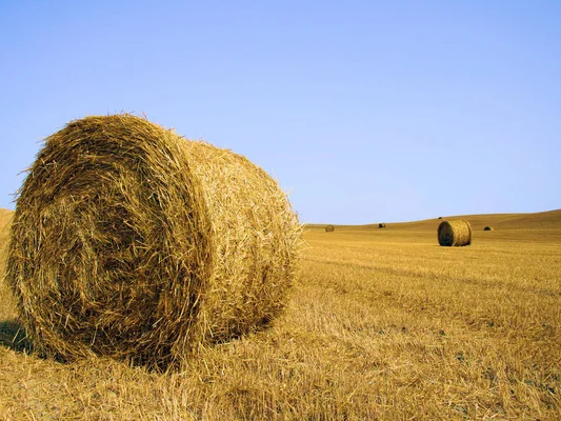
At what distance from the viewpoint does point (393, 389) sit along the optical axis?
11.8ft

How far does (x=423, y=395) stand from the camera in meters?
3.56

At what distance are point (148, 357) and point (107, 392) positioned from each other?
0.75m

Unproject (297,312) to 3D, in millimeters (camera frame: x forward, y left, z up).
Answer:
(6415, -224, -1360)

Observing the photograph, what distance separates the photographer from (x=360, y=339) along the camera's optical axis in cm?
505

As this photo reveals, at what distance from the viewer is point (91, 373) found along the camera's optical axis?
4230mm

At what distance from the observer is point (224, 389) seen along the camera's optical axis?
368 cm

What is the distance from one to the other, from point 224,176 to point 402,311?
337 centimetres

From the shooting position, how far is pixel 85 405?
3502 millimetres

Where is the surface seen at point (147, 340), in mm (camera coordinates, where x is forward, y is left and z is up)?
(4336, 1207, -1183)

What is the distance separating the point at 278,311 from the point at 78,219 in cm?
249

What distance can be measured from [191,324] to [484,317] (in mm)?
4056

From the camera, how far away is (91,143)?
4.79 meters

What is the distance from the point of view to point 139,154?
448cm

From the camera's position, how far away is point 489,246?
2153 cm

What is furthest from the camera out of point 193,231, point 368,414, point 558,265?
point 558,265

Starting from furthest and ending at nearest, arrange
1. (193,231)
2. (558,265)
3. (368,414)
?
(558,265) → (193,231) → (368,414)

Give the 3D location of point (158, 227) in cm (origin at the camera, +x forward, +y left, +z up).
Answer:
(432, 111, -16)

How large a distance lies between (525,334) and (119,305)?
4472mm

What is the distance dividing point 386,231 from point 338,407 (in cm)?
4391

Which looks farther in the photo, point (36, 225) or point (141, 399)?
point (36, 225)

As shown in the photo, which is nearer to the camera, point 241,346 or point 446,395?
point 446,395

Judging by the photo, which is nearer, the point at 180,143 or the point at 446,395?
the point at 446,395
